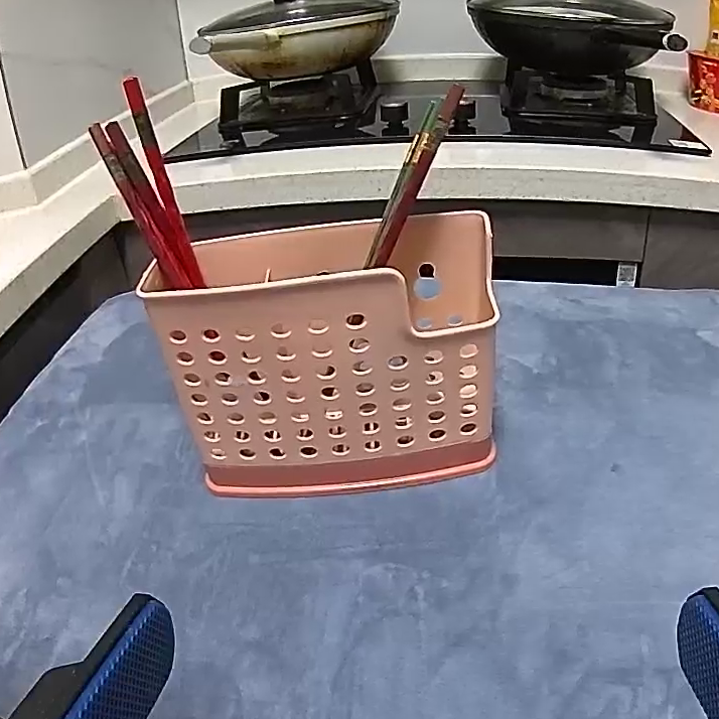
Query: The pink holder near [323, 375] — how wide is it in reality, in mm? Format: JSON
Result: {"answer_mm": 176}
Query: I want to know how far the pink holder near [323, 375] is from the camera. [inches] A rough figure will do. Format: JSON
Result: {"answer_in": 13}
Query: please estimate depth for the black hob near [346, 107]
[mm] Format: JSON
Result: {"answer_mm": 871}
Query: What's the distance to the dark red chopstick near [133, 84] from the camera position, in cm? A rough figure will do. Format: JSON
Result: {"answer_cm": 26}
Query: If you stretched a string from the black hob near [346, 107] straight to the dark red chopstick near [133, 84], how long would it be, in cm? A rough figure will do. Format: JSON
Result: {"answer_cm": 69}
